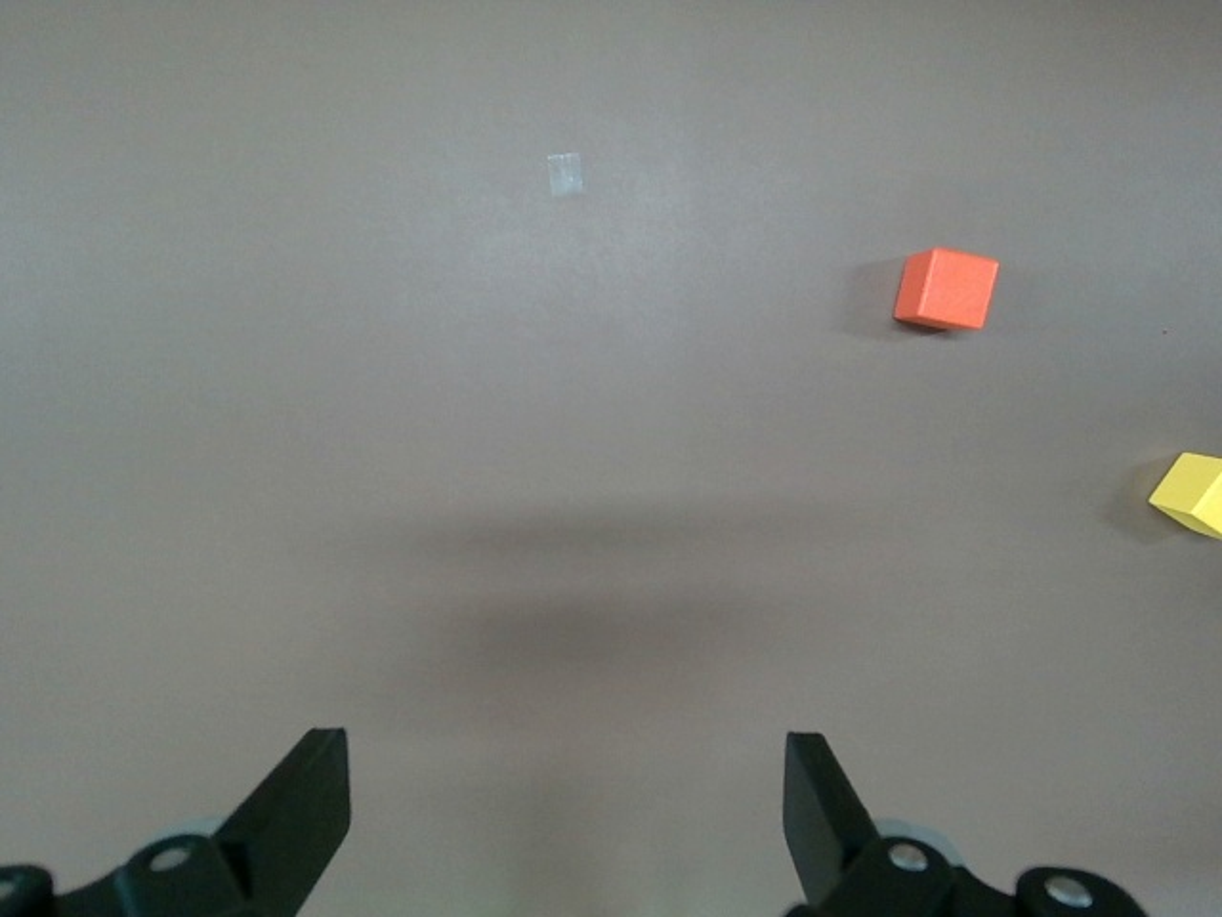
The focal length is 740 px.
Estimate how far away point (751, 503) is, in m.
0.599
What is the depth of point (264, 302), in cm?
56.3
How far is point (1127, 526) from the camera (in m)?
0.609
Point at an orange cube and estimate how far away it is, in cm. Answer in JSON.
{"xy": [944, 289], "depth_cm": 53.1}
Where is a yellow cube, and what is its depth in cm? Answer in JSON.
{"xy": [1192, 493], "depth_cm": 57.7}
